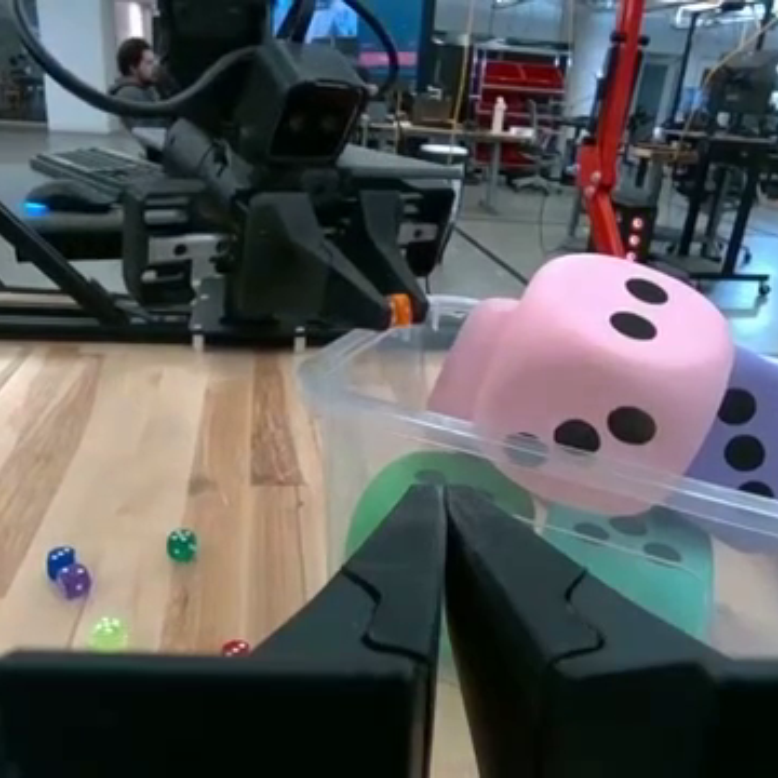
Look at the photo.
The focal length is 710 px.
Viewed in portrait after a clockwise quarter-turn, does the pink die seen at (606, 366) lie toward the top or bottom? bottom
Because of the purple die seen at (74, 580), which side of the frame is the risky lane, right or left? left
If the true camera distance of the pink die seen at (606, 366) were mistakenly recorded as the distance of the purple die seen at (74, 580), would the recorded value for the purple die seen at (74, 580) be too low or too high? too low
Name the side of the purple die seen at (74, 580) where the pink die seen at (606, 366) is, left or right. right
If you cropped rows off the top of the photo one at a time, which of the purple die seen at (74, 580) or the pink die seen at (606, 366) would disappear first? the pink die
